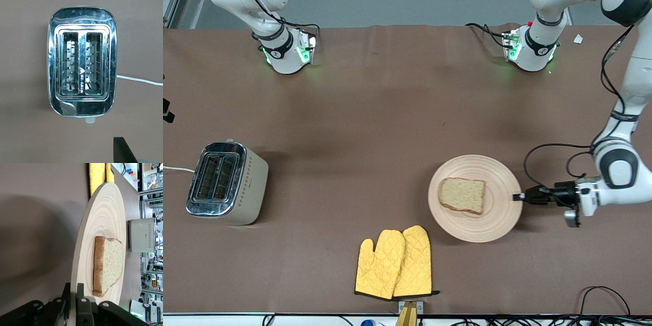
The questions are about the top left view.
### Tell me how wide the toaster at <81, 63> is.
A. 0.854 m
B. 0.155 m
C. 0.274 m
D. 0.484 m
B. 0.155 m

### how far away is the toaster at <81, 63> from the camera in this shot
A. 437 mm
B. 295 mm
A. 437 mm

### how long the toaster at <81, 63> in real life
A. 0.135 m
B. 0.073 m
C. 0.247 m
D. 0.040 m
C. 0.247 m

